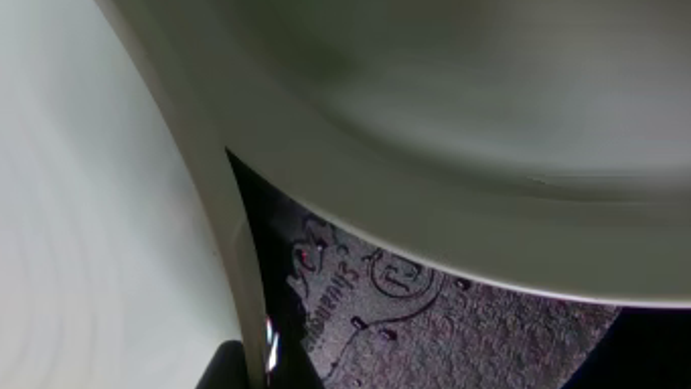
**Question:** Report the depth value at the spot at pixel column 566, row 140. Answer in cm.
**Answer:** Approx. 12.5 cm.

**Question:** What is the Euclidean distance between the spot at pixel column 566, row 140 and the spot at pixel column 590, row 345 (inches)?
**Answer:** Approx. 2.1 in.

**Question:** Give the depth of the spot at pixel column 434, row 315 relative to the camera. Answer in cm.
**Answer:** Approx. 15.3 cm.

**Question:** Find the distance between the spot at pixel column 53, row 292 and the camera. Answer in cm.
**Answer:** Approx. 11.8 cm.

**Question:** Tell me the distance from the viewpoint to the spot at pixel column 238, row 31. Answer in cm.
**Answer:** Approx. 12.2 cm.

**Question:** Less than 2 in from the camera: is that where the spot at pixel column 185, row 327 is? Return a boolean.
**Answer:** False

